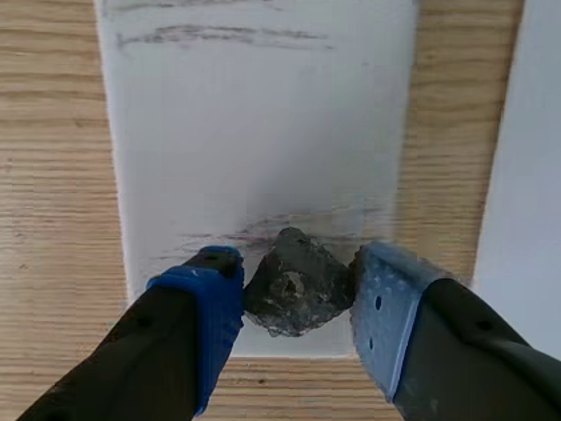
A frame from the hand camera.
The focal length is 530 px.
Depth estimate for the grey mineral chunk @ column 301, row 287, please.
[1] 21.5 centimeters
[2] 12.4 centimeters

2

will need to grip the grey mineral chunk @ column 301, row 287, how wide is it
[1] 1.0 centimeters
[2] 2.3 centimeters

2

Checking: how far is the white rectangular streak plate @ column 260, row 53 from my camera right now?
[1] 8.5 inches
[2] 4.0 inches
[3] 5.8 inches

2

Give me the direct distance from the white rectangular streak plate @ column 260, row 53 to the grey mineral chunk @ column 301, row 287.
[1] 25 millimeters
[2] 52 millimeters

2

